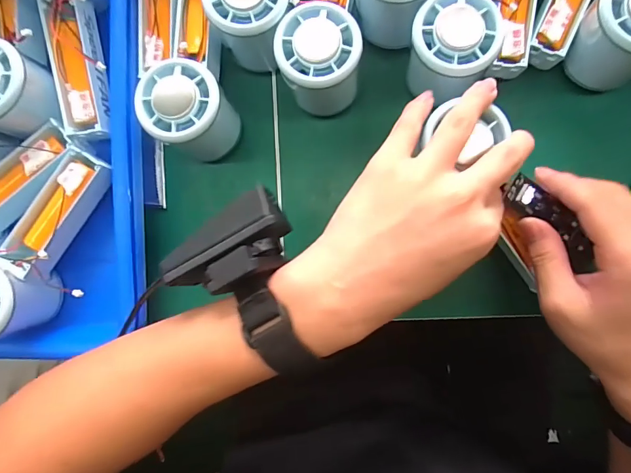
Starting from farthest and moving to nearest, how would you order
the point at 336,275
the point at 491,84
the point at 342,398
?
the point at 342,398
the point at 491,84
the point at 336,275

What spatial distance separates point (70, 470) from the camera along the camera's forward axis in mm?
219

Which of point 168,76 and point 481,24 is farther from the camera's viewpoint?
point 168,76

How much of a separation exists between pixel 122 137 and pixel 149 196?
0.166ft

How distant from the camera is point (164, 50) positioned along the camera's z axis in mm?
297

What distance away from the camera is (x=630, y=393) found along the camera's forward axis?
22.8 cm

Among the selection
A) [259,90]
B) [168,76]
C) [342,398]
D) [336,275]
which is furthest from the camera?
[342,398]

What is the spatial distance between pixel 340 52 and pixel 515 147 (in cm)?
12.8

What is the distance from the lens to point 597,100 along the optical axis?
0.286m

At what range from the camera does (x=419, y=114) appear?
0.770ft

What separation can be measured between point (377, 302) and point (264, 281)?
0.062m

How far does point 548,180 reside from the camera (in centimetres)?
23.9

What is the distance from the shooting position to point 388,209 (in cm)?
20.0

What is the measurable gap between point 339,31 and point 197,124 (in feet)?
0.370

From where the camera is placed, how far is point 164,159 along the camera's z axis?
330 mm

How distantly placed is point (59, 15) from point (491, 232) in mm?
324

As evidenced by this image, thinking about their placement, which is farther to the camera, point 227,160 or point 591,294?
point 227,160

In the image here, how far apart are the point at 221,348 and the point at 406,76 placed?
0.787 feet

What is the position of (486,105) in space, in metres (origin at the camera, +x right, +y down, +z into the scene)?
(0.103, -0.079, 0.224)

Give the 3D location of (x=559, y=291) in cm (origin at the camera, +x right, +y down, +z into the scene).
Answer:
(15.4, 3.5, 23.1)

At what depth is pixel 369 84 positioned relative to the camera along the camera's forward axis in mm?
307

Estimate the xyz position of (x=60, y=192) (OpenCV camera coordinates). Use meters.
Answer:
(-0.184, -0.032, 0.295)

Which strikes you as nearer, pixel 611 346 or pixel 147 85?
pixel 611 346
